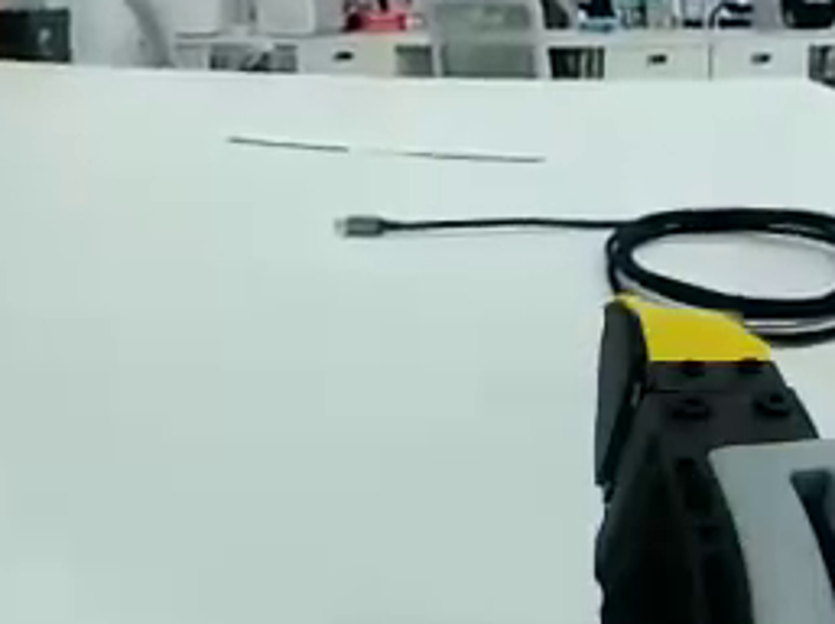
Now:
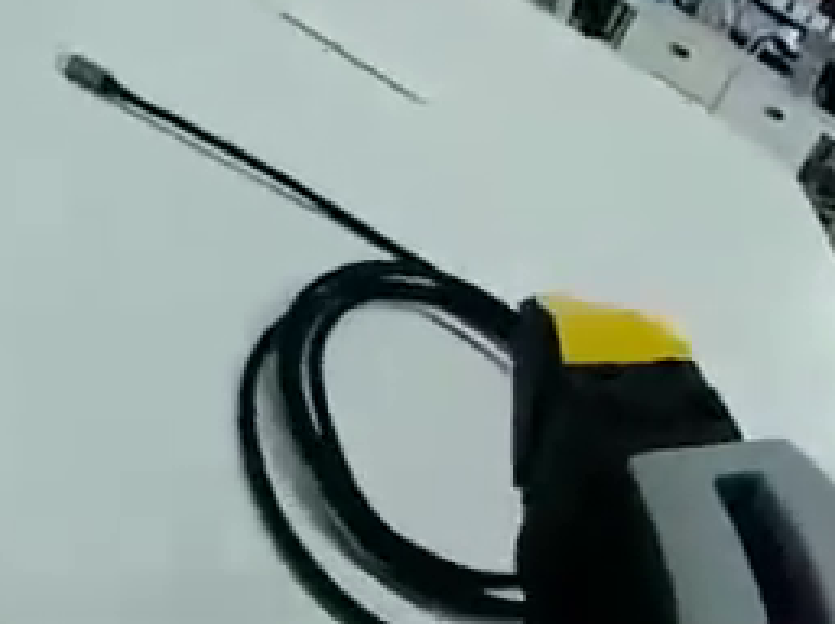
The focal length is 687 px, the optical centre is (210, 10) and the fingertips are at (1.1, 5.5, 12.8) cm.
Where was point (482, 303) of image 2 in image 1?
[746, 217]
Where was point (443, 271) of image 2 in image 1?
[702, 211]
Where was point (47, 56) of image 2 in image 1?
[324, 230]
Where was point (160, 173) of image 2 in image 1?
[464, 262]
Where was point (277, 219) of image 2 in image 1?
[557, 242]
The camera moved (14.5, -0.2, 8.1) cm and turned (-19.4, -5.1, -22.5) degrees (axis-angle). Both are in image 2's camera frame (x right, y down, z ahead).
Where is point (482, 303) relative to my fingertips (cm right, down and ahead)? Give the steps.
Match in image 1: (746, 217)
Lens distortion: too large to triangulate
Depth by eye ≈ 23.4 cm
Right of the camera ≈ 10.6 cm
Down from the camera ≈ 11.4 cm
From the fingertips = (right, down, depth) - fingertips = (10.6, 11.4, 23.4) - (1.1, 5.5, 12.8) = (9.5, 5.9, 10.6) cm
Would the fingertips close on that exact spot? no
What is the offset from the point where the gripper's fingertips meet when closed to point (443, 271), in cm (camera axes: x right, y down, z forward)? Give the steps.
Match in image 1: (702, 211)
Lens distortion: too large to triangulate
Depth by eye ≈ 24.8 cm
Right of the camera ≈ 9.3 cm
Down from the camera ≈ 10.4 cm
From the fingertips = (right, down, depth) - fingertips = (9.3, 10.4, 24.8) - (1.1, 5.5, 12.8) = (8.2, 4.9, 12.0) cm
Would the fingertips close on that exact spot? no
